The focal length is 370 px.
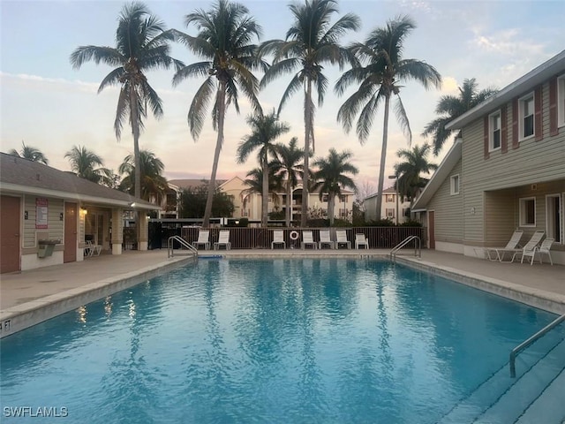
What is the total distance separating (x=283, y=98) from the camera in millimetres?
23234

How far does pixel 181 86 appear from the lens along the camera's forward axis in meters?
22.6

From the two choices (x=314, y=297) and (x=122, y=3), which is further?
(x=122, y=3)

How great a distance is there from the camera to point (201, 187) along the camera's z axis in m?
49.8

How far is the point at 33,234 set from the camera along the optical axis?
11492 mm

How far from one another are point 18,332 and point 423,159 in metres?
40.7

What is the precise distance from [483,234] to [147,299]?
12.1 m

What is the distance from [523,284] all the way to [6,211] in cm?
1315

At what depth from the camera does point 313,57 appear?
2200 centimetres

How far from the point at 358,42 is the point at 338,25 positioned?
63.6 inches

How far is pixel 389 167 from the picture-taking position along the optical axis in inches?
1753

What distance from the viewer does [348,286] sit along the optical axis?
10148 mm

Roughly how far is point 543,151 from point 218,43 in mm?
17145

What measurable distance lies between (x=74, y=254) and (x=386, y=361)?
42.4 ft

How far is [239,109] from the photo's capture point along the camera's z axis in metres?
23.4

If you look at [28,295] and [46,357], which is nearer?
[46,357]

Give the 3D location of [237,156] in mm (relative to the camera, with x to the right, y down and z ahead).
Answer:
(-3616, -4388, 29766)

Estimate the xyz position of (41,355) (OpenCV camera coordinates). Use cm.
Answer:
(-323, 193, 502)

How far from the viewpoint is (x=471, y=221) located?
15164 millimetres

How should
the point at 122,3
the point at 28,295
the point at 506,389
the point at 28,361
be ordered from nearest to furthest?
the point at 506,389 < the point at 28,361 < the point at 28,295 < the point at 122,3

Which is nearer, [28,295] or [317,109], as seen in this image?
[28,295]

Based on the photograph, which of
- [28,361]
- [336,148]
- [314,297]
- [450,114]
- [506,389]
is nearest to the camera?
[506,389]

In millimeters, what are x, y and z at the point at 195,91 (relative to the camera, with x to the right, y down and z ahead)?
(-5090, -7053, 21906)
